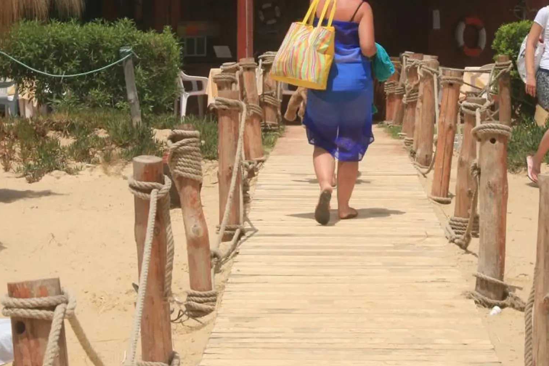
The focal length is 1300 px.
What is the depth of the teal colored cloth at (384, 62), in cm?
849.2
